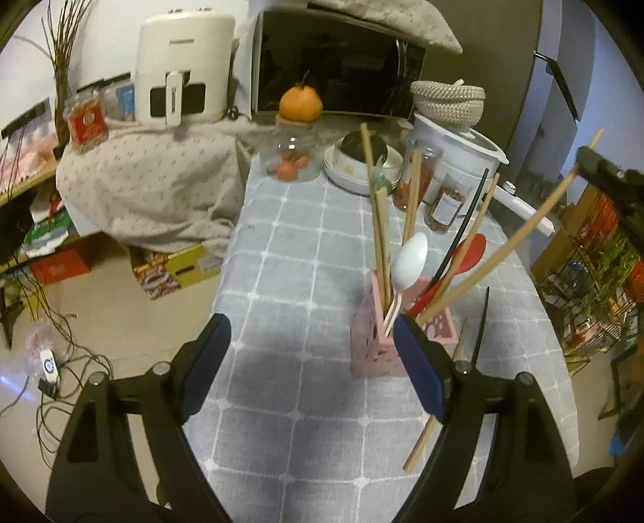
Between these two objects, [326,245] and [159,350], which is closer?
[326,245]

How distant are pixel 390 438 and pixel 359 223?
33.7 cm

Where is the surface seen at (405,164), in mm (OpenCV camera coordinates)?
(185, -173, 438)

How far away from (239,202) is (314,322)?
0.396 meters

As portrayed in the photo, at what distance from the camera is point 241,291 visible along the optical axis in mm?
301

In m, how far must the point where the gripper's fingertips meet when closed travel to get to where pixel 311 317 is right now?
0.164

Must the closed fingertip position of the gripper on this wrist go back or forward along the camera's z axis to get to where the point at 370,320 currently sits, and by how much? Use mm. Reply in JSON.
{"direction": "forward", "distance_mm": 75}

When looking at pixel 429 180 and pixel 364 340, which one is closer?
pixel 364 340

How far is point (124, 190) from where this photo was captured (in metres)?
0.419

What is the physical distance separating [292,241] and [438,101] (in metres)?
0.400

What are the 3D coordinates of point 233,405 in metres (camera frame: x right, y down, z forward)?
(-0.077, 0.151, 0.203)

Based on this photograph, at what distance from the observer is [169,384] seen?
6.4 cm

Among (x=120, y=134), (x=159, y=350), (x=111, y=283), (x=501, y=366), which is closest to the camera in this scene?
(x=501, y=366)

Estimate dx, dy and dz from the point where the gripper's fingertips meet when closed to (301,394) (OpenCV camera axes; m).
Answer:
(-0.010, 0.108, 0.092)

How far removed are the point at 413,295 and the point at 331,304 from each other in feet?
0.353

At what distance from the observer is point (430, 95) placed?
37.6 centimetres

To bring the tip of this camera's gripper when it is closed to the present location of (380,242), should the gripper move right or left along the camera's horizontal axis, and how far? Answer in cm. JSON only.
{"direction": "right", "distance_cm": 5.7}

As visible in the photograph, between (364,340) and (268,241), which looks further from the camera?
(268,241)

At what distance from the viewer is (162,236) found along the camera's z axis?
0.535 meters

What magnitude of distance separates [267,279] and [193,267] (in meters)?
0.388

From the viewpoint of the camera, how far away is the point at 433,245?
414 mm

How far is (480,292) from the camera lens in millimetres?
347

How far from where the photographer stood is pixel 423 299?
0.714 feet

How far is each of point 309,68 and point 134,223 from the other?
0.530 metres

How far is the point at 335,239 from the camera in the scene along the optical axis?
38.8 cm

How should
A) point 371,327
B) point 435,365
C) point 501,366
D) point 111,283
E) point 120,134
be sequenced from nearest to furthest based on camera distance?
point 435,365, point 371,327, point 501,366, point 120,134, point 111,283

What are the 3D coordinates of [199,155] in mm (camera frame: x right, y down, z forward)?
(-238, -207, 459)
